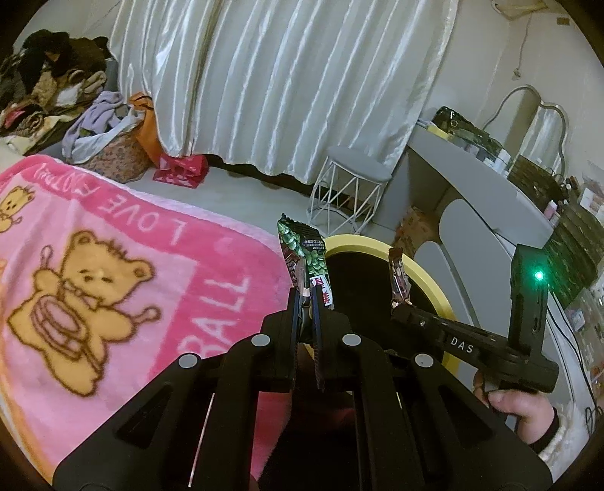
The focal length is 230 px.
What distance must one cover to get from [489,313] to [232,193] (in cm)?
136.0

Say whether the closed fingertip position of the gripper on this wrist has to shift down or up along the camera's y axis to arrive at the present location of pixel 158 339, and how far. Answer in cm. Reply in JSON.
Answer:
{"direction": "down", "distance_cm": 6.3}

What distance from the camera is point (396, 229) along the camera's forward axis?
1.495 metres

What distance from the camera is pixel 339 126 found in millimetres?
1214

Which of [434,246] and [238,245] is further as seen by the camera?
[434,246]

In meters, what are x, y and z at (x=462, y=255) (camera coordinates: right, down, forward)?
(0.501, 0.048, 0.599)

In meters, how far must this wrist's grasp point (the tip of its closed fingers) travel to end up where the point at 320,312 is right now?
0.034

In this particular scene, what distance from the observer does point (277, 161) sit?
1.350m

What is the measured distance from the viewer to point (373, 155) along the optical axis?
49.69 inches

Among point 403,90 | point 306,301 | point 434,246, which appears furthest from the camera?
point 403,90

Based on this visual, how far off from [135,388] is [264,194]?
1359mm

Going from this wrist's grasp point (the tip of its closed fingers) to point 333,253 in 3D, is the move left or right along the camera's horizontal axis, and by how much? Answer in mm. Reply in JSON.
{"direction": "right", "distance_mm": 48}

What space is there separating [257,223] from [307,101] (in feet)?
2.403

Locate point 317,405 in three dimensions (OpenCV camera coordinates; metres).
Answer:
(0.016, 0.171, 0.196)

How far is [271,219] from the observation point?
4.183 feet

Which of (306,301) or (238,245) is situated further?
(238,245)

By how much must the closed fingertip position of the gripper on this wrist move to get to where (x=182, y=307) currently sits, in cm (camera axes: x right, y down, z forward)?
(-13.0, 3.8, 9.0)

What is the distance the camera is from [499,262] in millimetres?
441

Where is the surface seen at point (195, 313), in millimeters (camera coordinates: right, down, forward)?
(-114, 79, 222)

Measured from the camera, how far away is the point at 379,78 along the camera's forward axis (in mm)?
1007

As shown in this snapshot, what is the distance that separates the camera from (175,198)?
45.02 inches

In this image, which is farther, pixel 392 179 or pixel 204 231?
pixel 392 179

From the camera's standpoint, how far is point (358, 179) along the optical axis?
1.032m

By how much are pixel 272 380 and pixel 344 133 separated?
1380 mm

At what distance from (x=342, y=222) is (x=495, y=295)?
1.026m

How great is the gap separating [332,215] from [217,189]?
727 mm

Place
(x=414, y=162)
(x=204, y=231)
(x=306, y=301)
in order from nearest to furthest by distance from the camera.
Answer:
(x=306, y=301)
(x=204, y=231)
(x=414, y=162)
